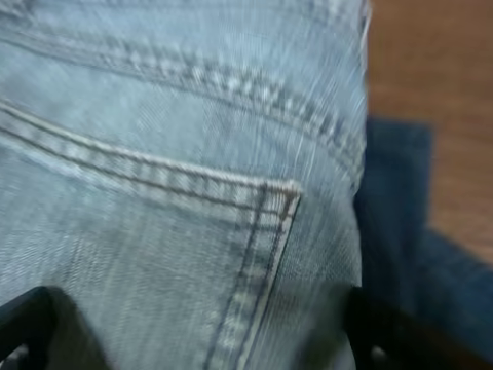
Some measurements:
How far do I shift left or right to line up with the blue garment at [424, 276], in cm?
9.4 centimeters right
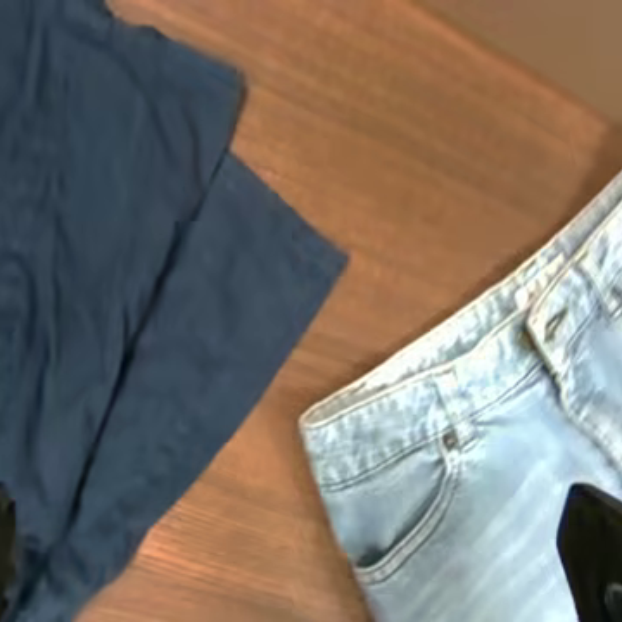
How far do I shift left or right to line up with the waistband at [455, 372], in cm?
10.3 centimeters right
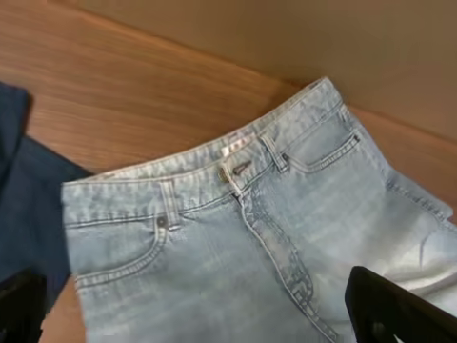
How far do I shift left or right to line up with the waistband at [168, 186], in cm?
3.4 centimeters left
